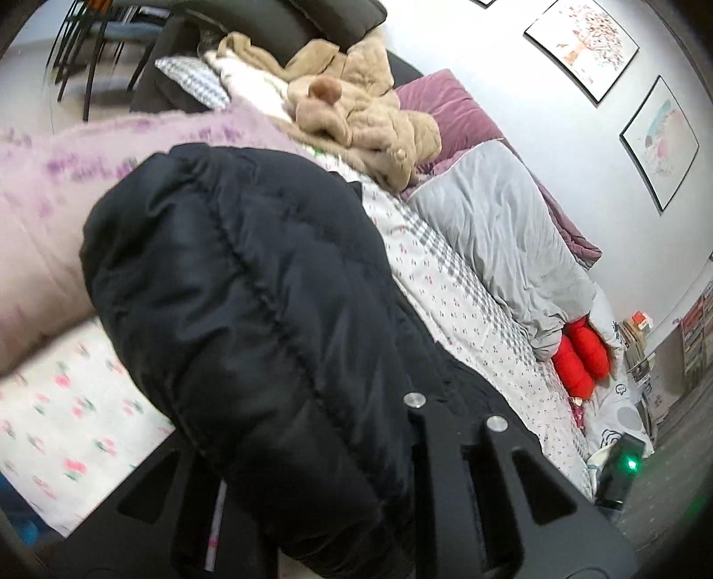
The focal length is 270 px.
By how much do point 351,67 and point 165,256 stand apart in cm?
117.5

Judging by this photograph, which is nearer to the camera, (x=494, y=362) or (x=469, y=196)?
(x=494, y=362)

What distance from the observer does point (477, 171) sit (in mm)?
810

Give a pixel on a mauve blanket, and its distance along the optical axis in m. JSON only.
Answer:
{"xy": [446, 103], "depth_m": 0.865}

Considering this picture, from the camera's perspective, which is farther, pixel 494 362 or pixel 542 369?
pixel 542 369

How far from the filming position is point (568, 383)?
2.724 feet

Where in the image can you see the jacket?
(250, 285)

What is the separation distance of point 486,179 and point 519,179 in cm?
15.2

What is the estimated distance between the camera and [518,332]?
757 mm

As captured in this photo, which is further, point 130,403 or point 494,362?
point 494,362

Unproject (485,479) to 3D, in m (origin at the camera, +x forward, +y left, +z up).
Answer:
(0.056, -0.038, -0.053)

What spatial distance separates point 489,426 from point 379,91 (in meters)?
1.160

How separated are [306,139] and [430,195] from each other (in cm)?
40.9

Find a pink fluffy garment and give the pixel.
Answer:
(67, 187)

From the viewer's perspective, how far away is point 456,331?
0.533 metres

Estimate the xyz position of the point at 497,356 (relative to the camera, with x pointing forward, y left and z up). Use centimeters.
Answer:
(57.7, -35.5, -15.8)

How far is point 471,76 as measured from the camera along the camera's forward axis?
0.853m

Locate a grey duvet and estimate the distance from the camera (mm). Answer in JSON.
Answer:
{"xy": [499, 232], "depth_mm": 792}

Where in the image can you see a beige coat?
(370, 116)

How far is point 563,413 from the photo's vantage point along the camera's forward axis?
696mm

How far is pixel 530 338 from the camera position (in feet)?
2.559

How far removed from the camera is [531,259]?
2.715 ft
